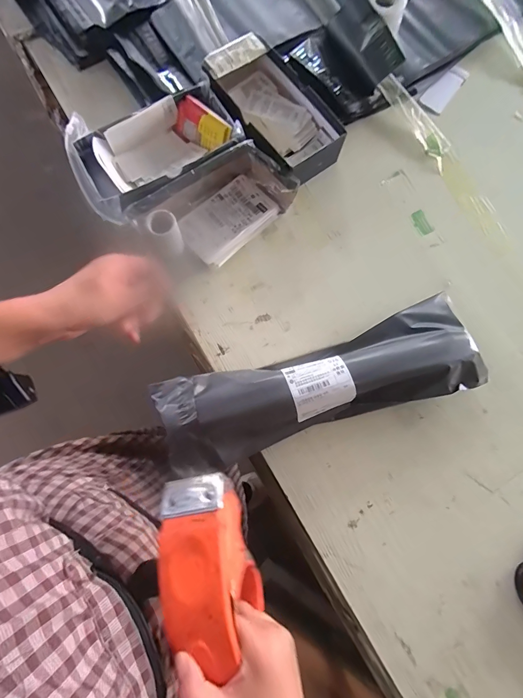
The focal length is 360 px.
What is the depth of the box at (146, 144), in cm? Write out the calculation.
Endpoints: (84, 196), (219, 101)
Physical size ≈ 24.2 cm
Size in the image = √((219 - 84)² + (196 - 101)²) = 165 px
Distance = focal length × physical size / size in the image = 360 × 24.2 / 165 = 52.8 cm
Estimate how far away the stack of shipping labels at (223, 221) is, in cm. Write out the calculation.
Endpoints: (191, 251), (262, 189)
Physical size ≈ 14.0 cm
Size in the image = √((262 - 191)² + (251 - 189)²) = 94 px
Distance = focal length × physical size / size in the image = 360 × 14.0 / 94 = 53.6 cm
